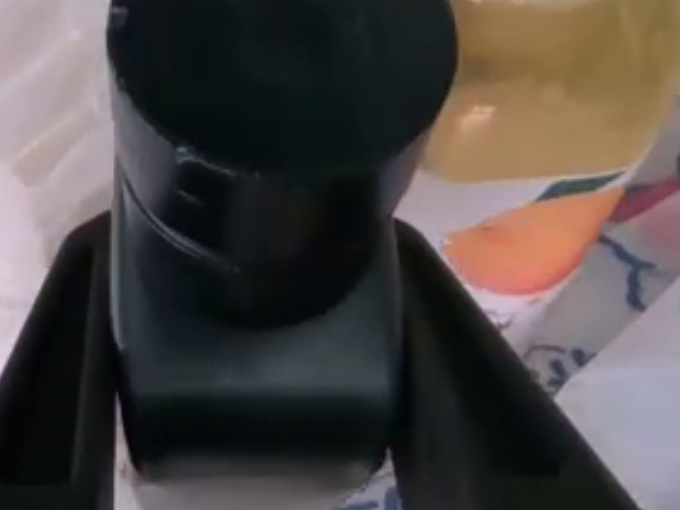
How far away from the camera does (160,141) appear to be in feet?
0.211

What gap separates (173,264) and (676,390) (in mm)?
145

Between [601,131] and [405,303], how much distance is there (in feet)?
0.190

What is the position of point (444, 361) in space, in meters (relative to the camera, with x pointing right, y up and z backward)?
(0.012, -0.013, -0.099)

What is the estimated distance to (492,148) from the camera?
149mm

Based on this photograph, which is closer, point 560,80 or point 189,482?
point 189,482

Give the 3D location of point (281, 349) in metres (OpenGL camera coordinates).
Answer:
(-0.007, -0.011, -0.095)

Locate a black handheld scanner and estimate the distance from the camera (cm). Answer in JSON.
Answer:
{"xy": [281, 47], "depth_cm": 6.9}

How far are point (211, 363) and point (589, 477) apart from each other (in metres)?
0.041

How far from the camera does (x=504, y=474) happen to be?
85 mm

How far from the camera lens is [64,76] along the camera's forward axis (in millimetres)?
265

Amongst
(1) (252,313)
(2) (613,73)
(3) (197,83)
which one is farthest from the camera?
(2) (613,73)

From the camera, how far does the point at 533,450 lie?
0.291ft

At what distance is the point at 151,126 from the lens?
64 millimetres

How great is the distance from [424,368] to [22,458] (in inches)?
1.90

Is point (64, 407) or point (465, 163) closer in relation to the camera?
point (64, 407)

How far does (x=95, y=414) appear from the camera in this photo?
0.280 ft

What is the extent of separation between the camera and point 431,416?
3.69 inches
